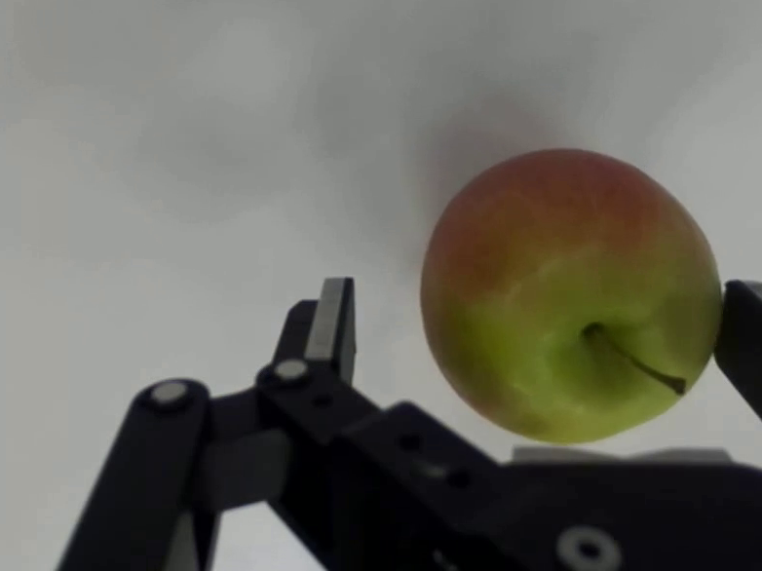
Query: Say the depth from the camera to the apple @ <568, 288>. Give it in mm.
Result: 128 mm
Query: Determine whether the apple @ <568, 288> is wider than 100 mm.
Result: no
